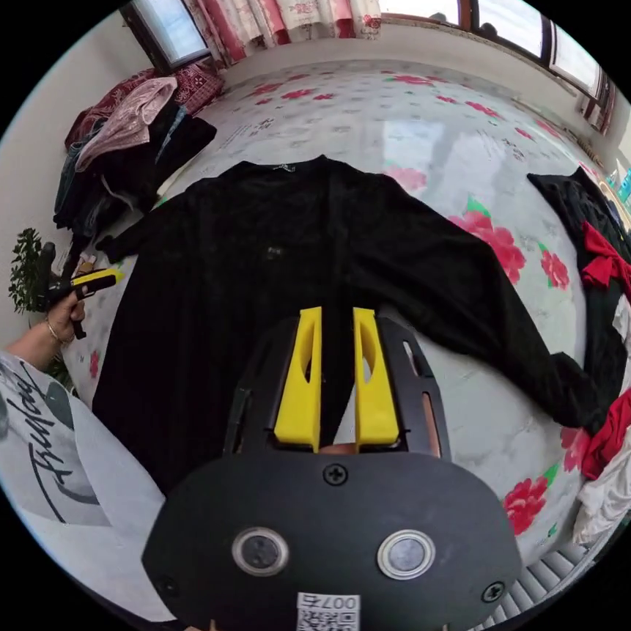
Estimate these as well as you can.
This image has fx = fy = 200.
Tell me if the spot at pixel (x=259, y=292) is beyond 600 mm from the camera.
A: No
B: Yes
A: No
Please report the distance between the lens and the spot at pixel (x=462, y=291).
A: 301 mm
B: 146 mm
A: 301 mm
Based on this photo, what's the distance between the spot at pixel (x=340, y=130) and the spot at pixel (x=270, y=229)?
A: 481 mm
B: 860 mm
A: 481 mm
What's the depth of the spot at pixel (x=340, y=130) in this frame?
A: 148 mm
B: 521 mm
C: 278 mm
B: 521 mm
